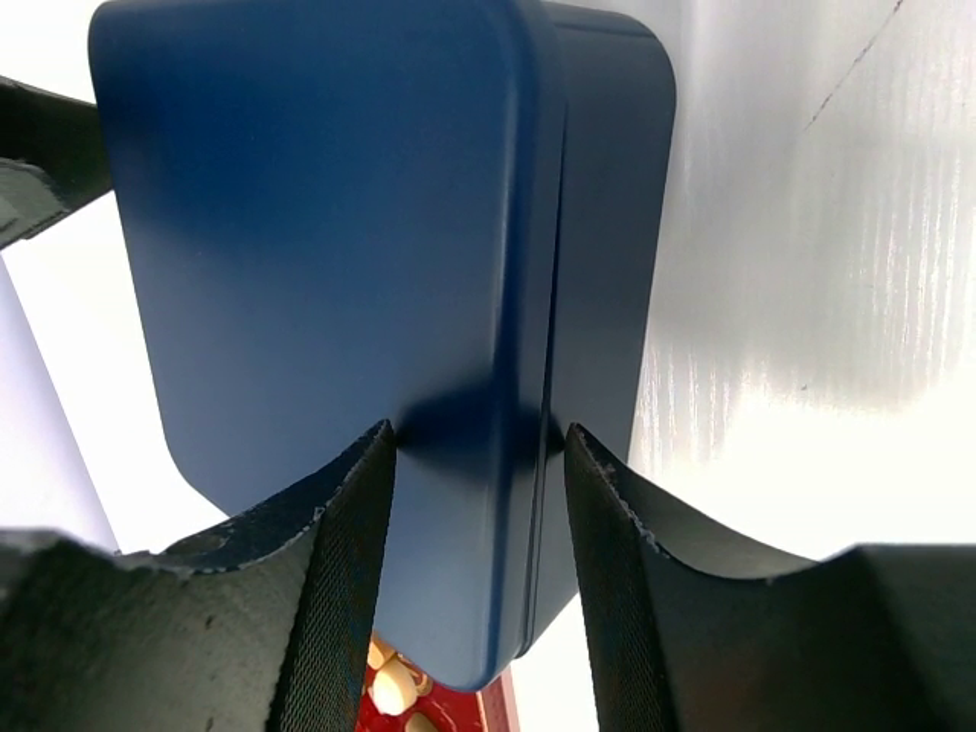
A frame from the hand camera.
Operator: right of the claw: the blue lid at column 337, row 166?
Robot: No
